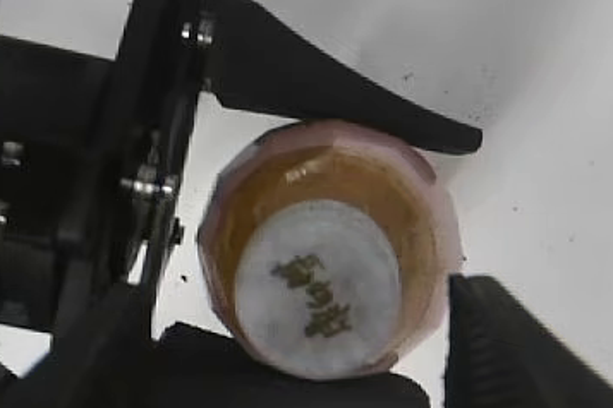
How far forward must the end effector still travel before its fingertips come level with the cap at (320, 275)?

1.9 centimeters

